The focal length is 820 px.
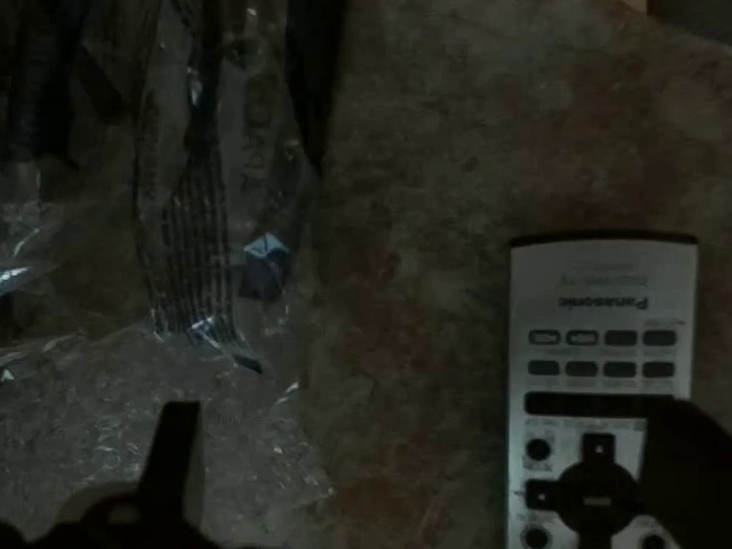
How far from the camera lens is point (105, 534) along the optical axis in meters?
0.105

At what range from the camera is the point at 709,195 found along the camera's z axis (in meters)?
0.253

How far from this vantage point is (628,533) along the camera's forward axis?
0.236 m

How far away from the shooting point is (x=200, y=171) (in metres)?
0.223

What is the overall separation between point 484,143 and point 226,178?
8.3 centimetres

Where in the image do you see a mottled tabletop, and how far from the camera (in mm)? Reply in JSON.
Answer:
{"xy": [425, 196], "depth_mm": 260}

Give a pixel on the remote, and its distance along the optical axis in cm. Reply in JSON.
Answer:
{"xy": [599, 363], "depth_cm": 23.2}

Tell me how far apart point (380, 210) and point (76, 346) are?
0.342 feet

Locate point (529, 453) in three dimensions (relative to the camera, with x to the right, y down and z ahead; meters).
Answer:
(0.046, 0.051, 0.236)

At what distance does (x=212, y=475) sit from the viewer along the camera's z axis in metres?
0.265

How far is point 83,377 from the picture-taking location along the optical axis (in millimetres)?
259

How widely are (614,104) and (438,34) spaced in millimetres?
56

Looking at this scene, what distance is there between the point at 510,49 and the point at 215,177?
0.324ft

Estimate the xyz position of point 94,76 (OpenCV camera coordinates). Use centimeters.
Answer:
(-7.7, -5.6, 23.1)

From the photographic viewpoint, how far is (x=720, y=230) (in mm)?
253

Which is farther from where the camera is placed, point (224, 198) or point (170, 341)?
point (170, 341)

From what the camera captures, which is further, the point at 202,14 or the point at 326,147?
the point at 326,147

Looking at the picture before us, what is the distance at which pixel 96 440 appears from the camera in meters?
0.265
